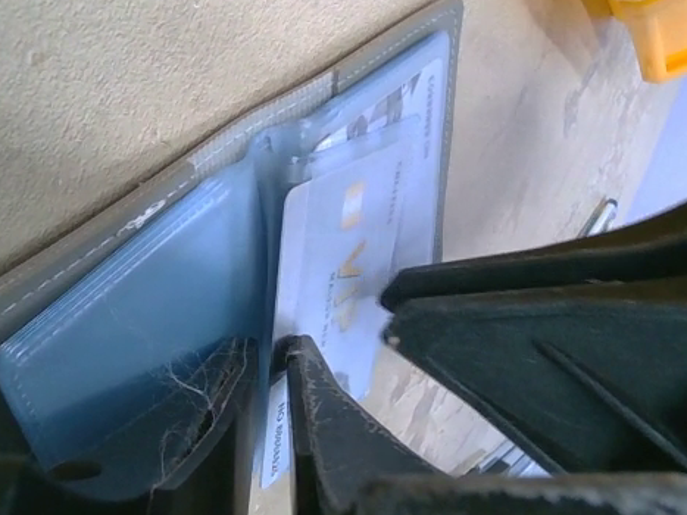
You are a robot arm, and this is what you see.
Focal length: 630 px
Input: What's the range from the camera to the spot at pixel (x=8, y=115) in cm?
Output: roughly 8.6 centimeters
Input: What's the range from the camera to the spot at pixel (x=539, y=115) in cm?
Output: roughly 28.9 centimeters
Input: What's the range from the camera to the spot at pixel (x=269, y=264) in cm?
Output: roughly 14.5 centimeters
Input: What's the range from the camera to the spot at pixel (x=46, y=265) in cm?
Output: roughly 9.8 centimeters
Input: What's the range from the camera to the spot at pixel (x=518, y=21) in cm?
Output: roughly 22.8 centimeters
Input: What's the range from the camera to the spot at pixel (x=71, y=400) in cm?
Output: roughly 10.9 centimeters
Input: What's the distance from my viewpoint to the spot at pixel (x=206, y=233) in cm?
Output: roughly 12.5 centimeters
